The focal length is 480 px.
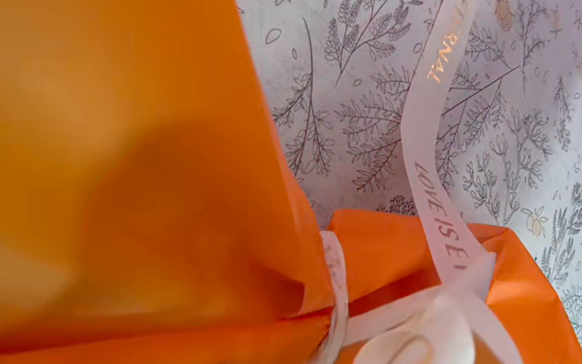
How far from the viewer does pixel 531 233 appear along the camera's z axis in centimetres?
28.5

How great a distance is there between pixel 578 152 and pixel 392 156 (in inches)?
7.47

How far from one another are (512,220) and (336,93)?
5.69 inches

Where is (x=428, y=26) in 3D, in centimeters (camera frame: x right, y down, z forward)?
(7.6, -8.0, 24.9)

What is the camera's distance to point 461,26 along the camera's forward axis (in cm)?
26.1

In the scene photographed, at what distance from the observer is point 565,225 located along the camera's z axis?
305 mm

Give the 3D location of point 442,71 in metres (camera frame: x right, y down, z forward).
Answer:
(0.084, -0.057, 0.250)

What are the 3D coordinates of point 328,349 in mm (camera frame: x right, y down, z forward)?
(12, 45, 141)

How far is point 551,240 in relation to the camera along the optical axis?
297 millimetres

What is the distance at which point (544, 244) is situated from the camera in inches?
11.48

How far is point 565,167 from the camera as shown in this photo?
0.309 metres

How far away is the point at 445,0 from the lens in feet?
0.836

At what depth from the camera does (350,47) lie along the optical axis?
0.726 ft

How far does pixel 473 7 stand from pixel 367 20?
8.7 centimetres

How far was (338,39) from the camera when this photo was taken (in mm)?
218
